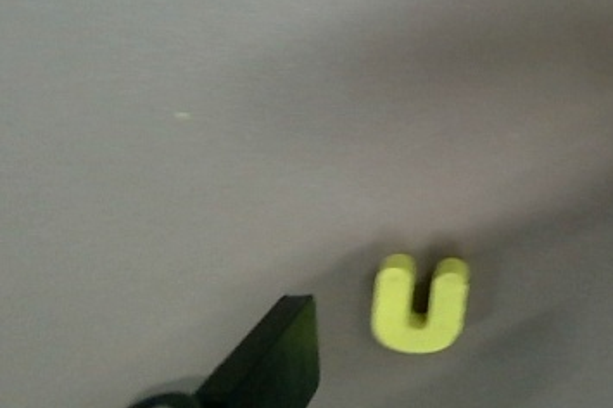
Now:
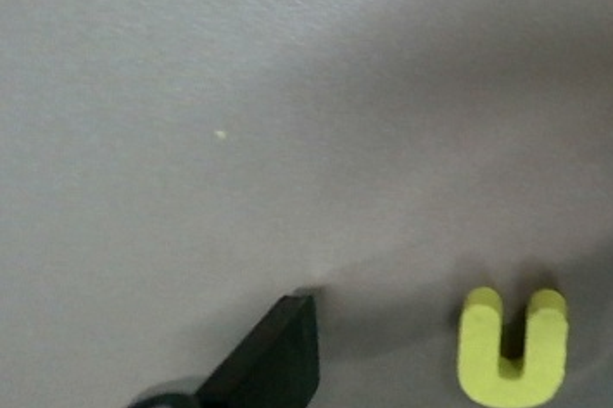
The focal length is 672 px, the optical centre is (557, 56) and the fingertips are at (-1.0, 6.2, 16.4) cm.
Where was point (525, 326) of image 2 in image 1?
[431, 286]
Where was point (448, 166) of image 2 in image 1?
[382, 150]
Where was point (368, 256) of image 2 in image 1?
[302, 224]
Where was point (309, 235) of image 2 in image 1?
[252, 205]
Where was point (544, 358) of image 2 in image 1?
[446, 313]
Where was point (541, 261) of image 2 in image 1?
[449, 234]
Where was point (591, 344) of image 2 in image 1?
[486, 304]
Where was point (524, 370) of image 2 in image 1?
[428, 322]
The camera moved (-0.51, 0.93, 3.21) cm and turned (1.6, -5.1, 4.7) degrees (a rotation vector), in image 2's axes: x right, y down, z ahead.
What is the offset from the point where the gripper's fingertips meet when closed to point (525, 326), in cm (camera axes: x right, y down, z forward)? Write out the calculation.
Match in image 1: (431, 286)
Lens distortion: small, but the parallax is too slight for a reliable depth
Depth by eye ≈ 15.1 cm
Right of the camera = (x - centre x) × depth / focal length = (525 - 557) × 15.1 / 672 = -0.7 cm
Down from the camera = (y - centre y) × depth / focal length = (326 - 56) × 15.1 / 672 = 6.1 cm
Offset = (right, down, depth) - fingertips = (-0.7, 6.1, 15.1) - (-1.0, 6.2, 16.4) = (0.3, -0.1, -1.3) cm
Is that point where the fingertips would close? yes
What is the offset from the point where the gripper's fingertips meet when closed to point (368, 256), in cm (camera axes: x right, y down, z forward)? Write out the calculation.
Match in image 1: (302, 224)
Lens distortion: small
Without the rotation = (302, 224) rotated by (-1.6, 5.1, -4.7) degrees = (382, 257)
Shift in x = 382 - 368 = 14 px
Pixels from centre = 382 - 557 = -175 px
Depth = (focal length × move right - pixels from centre × move ahead) / shift = (672 × (-0.51) - (-175) × 3.21) / 14 = (-342.72 - (-561.75)) / 14 = 219.03 / 14 = 15.6 cm
Right of the camera = (x - centre x) × depth / focal length = (368 - 557) × 15.6 / 672 = -4.4 cm
Down from the camera = (y - centre y) × depth / focal length = (256 - 56) × 15.6 / 672 = 4.6 cm
Offset = (right, down, depth) - fingertips = (-4.4, 4.6, 15.6) - (-1.0, 6.2, 16.4) = (-3.4, -1.6, -0.8) cm
Is that point where the fingertips would close? maybe
